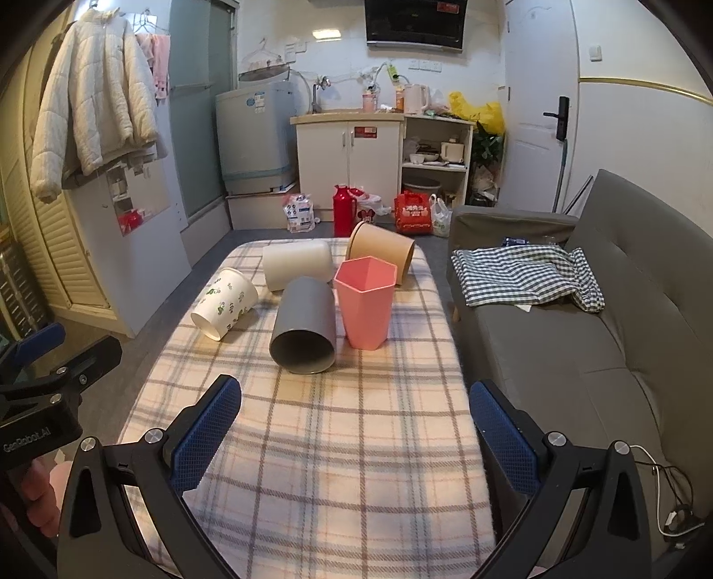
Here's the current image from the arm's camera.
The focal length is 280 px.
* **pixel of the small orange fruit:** not in the image
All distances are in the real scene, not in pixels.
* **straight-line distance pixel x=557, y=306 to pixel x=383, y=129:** 147 cm
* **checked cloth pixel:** x=526, y=276
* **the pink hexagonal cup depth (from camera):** 28 cm
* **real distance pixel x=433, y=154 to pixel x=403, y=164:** 29 cm
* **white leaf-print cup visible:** 1
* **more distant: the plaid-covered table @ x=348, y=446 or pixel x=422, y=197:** pixel x=422, y=197
